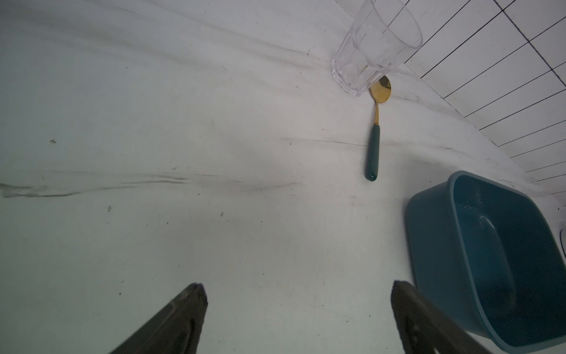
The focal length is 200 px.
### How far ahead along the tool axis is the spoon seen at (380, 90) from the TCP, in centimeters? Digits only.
26.8

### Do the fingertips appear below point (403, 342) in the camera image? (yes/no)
No

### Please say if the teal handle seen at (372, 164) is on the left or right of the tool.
right

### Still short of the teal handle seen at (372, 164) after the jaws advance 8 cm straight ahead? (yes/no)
Yes

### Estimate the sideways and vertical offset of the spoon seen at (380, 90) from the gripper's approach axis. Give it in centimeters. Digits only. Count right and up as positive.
+13.6, +6.2

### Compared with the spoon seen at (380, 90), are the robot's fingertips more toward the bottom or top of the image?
Bottom

